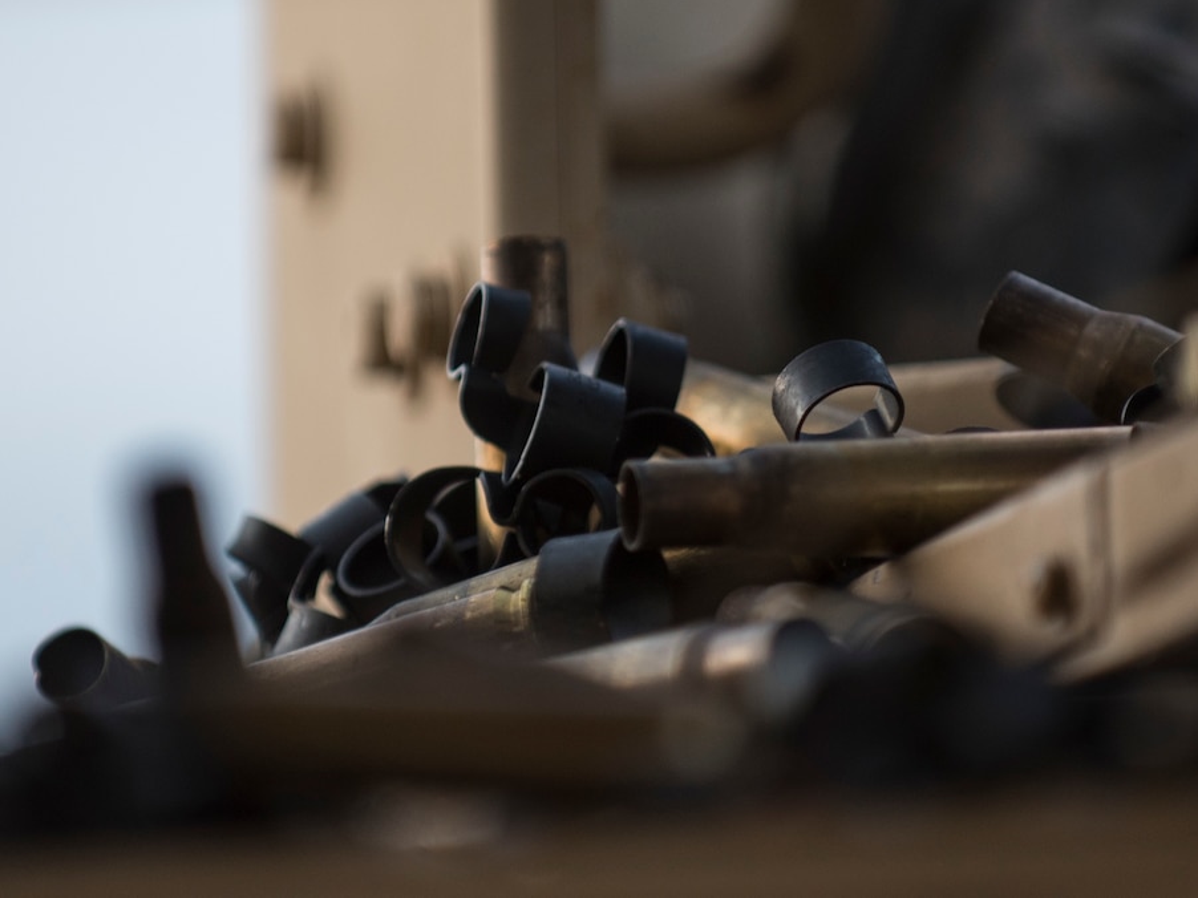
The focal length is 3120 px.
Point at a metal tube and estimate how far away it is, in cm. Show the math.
Pixel: (838, 492)
Opposite edges: (622, 518), (1125, 440)
Apparent span = √((1125 - 622)² + (518 - 440)²) = 509 px
True span ≈ 7.9 cm
Distance from the camera = focal length × true span / apparent span = 3120 × 7.9 / 509 = 48.4 cm
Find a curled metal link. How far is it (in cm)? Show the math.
Pixel: (489, 359)
Opposite edges: (486, 440), (492, 286)
Apparent span = √((492 - 486)² + (440 - 286)²) = 154 px
True span ≈ 3.0 cm
Distance from the camera = focal length × true span / apparent span = 3120 × 3.0 / 154 = 60.8 cm
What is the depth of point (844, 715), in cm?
38.1
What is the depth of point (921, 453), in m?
0.49
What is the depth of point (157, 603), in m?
0.41
